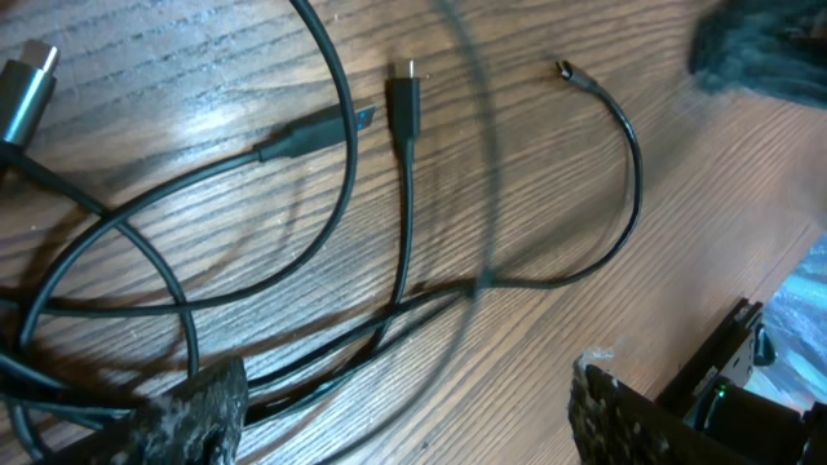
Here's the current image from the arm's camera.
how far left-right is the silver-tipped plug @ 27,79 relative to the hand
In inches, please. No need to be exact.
left: 4
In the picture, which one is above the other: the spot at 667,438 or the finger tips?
the finger tips
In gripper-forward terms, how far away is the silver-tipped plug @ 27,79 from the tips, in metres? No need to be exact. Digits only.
0.05
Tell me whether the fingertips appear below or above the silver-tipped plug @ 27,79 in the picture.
below
